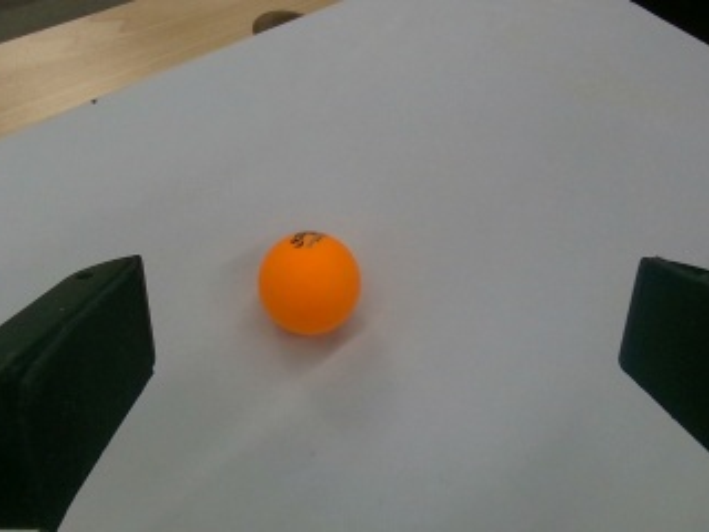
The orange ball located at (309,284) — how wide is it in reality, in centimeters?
4 cm.
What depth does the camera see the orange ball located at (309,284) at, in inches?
7 in.
